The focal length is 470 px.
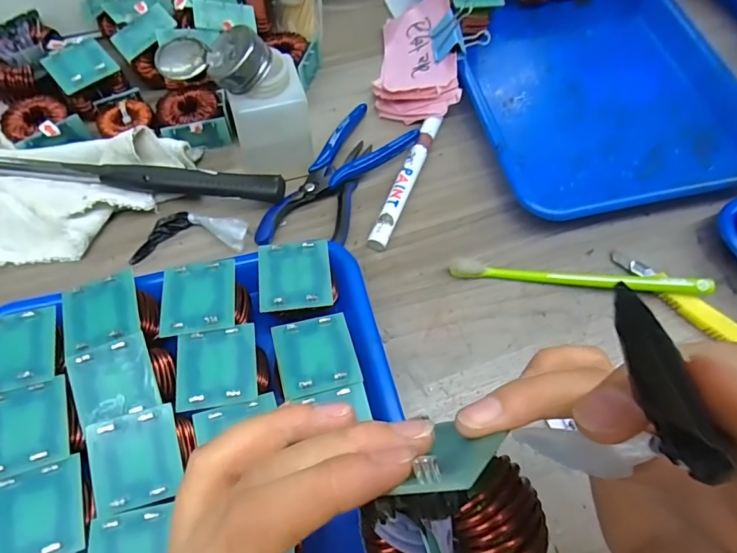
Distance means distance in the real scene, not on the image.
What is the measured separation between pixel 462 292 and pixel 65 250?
0.965 ft

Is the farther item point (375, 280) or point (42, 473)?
point (375, 280)

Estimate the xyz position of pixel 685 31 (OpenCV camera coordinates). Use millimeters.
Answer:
(324, -250, 482)

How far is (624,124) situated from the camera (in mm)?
454

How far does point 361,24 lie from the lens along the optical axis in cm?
49.3

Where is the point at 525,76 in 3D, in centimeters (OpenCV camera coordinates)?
(15.4, -19.6, 46.1)

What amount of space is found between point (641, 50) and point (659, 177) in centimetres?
18.4

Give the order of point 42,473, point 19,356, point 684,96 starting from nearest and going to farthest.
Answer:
point 42,473
point 19,356
point 684,96

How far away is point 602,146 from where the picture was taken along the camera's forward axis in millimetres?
432

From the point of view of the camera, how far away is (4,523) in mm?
231

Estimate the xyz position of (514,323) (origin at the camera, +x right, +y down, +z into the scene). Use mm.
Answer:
(107, 34, 345)

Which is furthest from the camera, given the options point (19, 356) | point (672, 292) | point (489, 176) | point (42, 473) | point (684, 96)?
point (684, 96)

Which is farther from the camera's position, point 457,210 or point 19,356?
point 457,210

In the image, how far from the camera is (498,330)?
341 millimetres

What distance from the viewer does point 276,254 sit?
304 millimetres

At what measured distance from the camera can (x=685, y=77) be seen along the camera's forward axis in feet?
1.546

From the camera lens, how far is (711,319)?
0.340 metres

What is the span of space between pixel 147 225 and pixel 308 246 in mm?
140

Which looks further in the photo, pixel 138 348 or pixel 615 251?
pixel 615 251

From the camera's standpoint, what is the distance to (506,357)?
13.10 inches

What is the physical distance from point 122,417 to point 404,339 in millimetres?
179

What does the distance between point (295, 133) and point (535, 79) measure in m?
0.263

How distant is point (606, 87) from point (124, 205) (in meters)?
0.460
